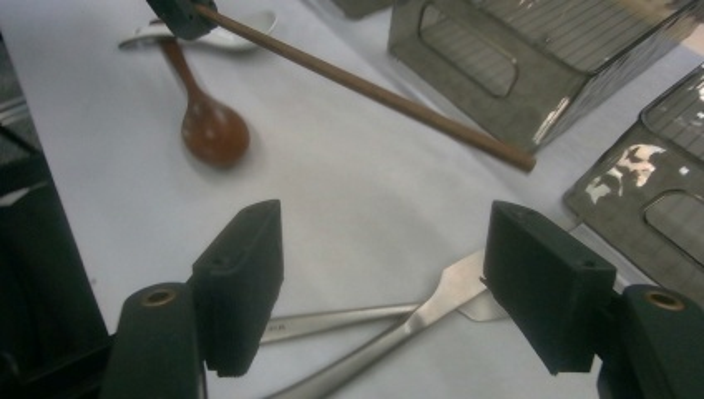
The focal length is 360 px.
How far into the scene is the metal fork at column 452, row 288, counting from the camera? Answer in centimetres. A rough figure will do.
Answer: approximately 20cm
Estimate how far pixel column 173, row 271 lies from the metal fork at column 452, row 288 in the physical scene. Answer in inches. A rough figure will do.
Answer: approximately 6in
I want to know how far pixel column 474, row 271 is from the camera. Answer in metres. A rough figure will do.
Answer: approximately 0.20m
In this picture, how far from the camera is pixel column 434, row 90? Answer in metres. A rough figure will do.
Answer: approximately 0.28m
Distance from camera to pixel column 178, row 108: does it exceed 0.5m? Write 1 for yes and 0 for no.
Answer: 0
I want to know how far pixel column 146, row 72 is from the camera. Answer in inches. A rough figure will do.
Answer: approximately 11in
